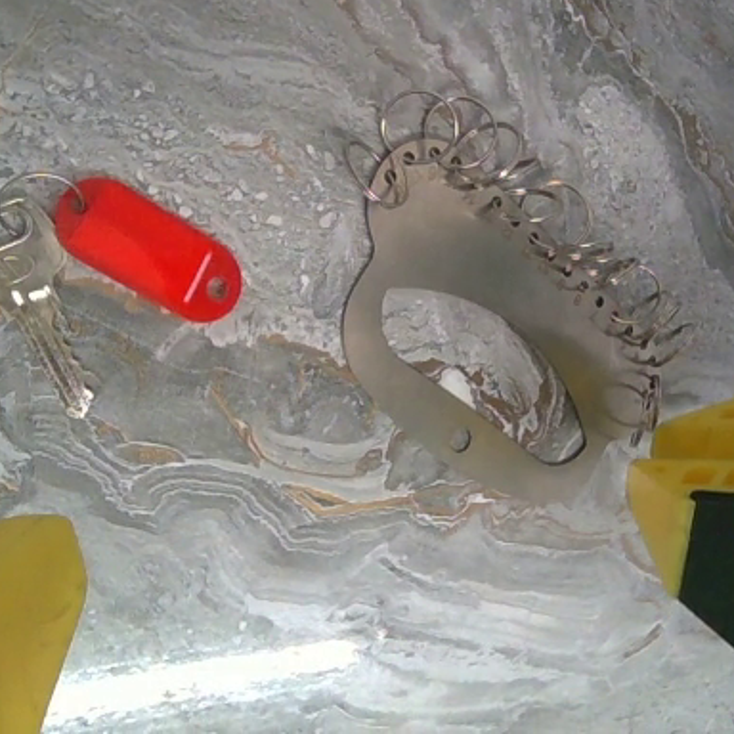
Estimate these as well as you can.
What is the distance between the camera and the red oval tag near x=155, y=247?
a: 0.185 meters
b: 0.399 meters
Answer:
a
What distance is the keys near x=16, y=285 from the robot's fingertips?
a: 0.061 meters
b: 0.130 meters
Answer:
b
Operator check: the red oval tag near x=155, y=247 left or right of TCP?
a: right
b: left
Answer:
b
